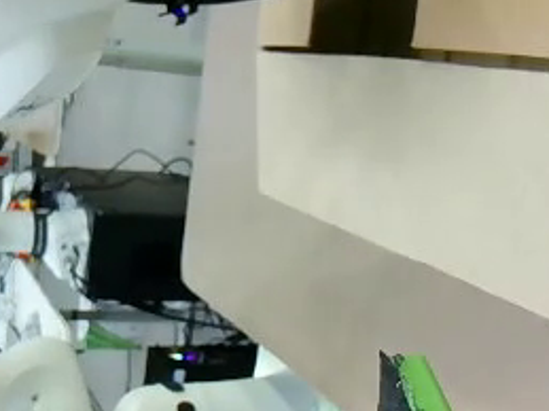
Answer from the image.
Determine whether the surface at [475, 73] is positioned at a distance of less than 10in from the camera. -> no
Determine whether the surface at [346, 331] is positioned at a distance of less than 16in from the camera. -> no
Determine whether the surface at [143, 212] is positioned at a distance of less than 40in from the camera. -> no
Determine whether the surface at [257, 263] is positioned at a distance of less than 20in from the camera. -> no
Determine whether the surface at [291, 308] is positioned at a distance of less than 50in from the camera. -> yes
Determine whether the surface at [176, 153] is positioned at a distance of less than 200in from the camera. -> yes
